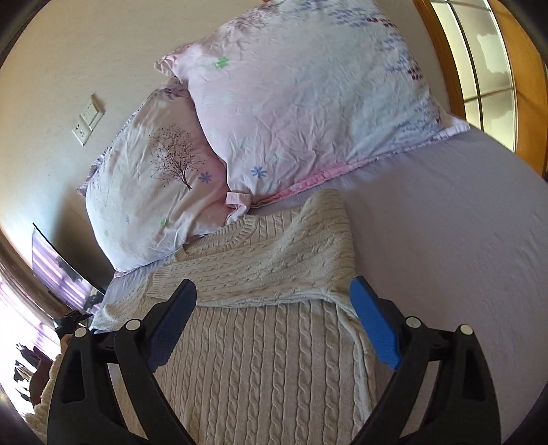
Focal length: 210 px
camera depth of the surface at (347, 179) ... 29.0 centimetres
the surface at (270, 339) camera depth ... 19.3 centimetres
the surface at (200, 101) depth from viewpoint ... 28.5 centimetres
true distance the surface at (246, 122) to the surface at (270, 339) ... 28.1 centimetres
